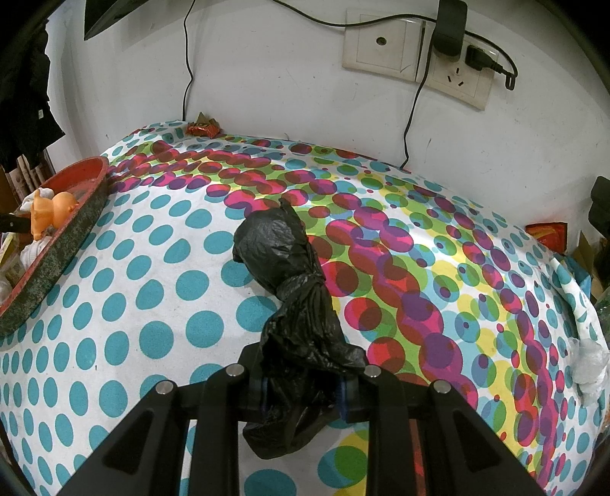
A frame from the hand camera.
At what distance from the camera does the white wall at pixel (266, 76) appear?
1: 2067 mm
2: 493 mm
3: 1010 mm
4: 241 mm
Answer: 4
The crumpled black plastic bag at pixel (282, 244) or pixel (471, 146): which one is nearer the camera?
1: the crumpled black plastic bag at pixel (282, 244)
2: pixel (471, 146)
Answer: 1
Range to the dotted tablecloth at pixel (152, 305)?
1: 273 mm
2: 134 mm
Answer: 2
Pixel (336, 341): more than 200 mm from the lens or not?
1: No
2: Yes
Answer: 1
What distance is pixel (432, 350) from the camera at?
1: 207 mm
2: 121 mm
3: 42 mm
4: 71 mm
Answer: 2
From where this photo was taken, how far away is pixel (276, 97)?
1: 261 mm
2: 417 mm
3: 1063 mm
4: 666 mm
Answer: 1
